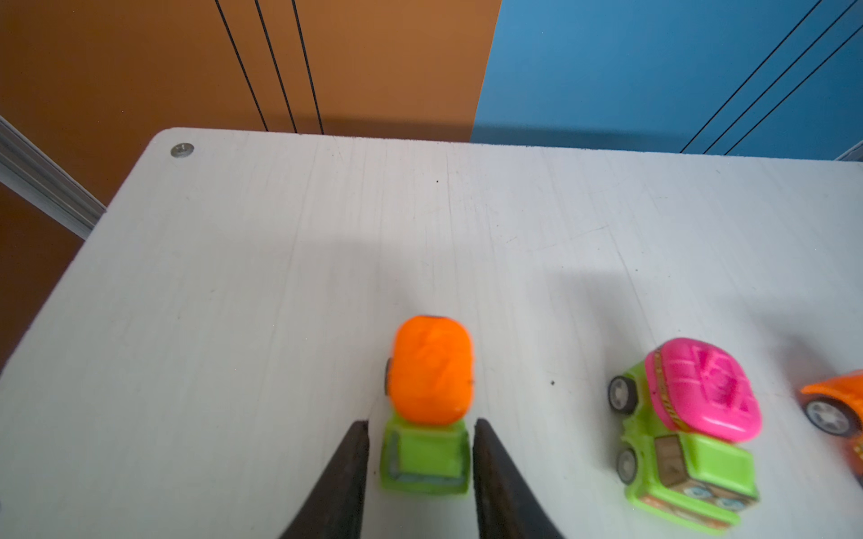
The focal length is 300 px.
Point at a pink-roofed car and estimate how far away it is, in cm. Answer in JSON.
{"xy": [702, 397], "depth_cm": 9.2}
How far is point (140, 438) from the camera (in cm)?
10.5
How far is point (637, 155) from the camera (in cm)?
20.0
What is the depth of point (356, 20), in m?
0.31
